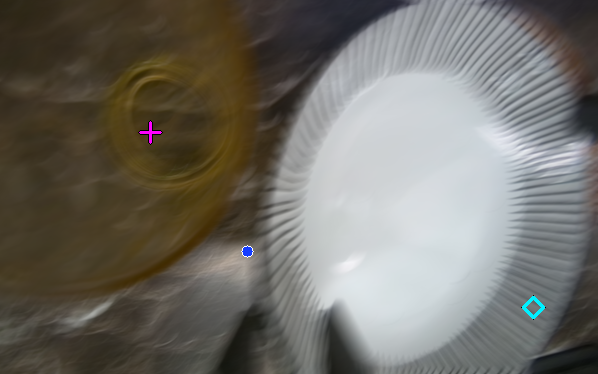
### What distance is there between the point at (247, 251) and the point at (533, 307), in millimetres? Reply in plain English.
The distance separating the point at (247, 251) and the point at (533, 307) is roughly 178 mm.

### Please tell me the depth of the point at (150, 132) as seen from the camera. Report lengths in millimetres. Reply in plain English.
The distance from the camera to the point at (150, 132) comes out to 127 mm.

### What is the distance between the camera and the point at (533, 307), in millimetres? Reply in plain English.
The camera sees the point at (533, 307) at a depth of 149 mm.

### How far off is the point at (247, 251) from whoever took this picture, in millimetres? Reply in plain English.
From where the picture was taken, the point at (247, 251) is about 152 mm away.

